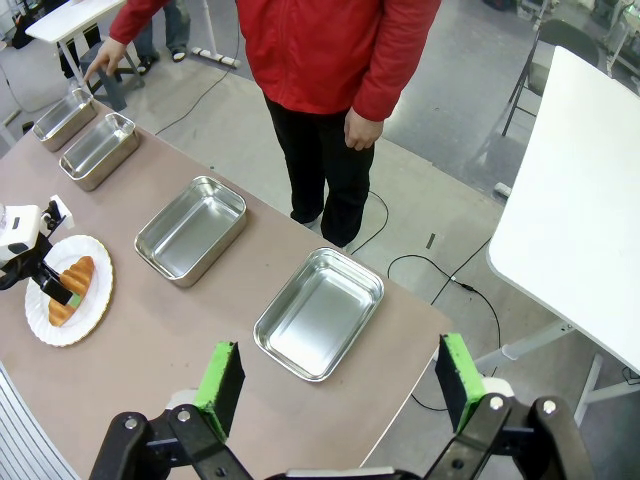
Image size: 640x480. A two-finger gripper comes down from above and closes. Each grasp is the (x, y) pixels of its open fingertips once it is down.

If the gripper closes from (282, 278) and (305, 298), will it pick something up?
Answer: Yes

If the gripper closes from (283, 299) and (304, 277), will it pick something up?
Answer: No

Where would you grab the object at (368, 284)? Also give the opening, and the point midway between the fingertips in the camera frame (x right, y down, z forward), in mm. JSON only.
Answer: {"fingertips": [[302, 255], [309, 294]], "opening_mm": 67, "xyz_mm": [-23, 43, 566]}

